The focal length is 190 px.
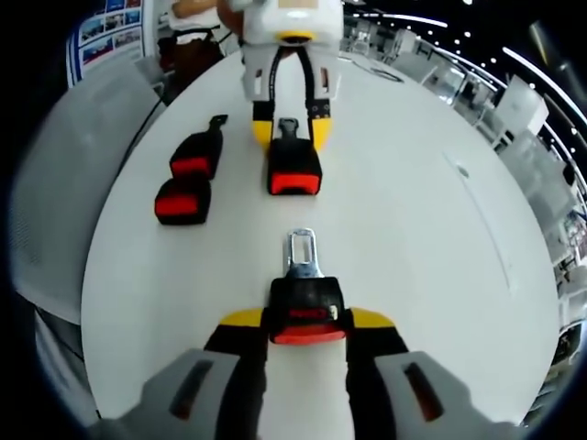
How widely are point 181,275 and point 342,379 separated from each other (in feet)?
0.50

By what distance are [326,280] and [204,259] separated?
0.10 meters

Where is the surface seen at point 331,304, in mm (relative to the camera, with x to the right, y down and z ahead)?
(19, 50, 110)

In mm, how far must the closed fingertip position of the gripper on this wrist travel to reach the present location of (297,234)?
68

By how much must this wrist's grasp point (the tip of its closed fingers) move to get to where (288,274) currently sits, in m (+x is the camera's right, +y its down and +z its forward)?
(-0.013, -0.023, 0.018)

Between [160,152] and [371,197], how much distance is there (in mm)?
289

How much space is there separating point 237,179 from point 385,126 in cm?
29.0

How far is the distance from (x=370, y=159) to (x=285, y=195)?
0.440ft

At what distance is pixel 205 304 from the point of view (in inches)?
5.05

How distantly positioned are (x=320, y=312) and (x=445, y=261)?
166mm

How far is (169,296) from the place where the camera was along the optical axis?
0.12 meters

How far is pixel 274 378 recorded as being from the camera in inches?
4.18

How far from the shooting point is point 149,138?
231mm

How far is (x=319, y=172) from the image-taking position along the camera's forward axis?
174mm

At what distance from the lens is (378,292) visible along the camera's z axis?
14.9 cm

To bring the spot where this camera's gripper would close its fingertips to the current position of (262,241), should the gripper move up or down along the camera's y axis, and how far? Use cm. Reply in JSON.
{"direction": "up", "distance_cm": 4.7}

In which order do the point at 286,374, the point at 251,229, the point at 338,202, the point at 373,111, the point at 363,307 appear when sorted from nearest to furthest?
the point at 286,374 < the point at 363,307 < the point at 251,229 < the point at 338,202 < the point at 373,111

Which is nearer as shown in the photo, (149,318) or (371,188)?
(149,318)

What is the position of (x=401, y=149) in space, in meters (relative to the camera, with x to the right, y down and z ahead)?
(0.167, -0.122, 0.273)

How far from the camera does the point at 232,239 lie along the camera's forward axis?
160mm

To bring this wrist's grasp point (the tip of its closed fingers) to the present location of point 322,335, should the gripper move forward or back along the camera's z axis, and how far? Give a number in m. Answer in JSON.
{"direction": "back", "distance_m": 0.024}

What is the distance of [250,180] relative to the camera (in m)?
0.20

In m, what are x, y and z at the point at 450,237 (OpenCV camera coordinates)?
(0.190, 0.018, 0.191)

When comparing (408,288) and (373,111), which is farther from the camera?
(373,111)

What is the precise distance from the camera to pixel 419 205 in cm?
21.0

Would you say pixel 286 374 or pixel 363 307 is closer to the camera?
pixel 286 374

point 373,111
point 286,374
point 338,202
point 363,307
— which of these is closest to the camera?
point 286,374
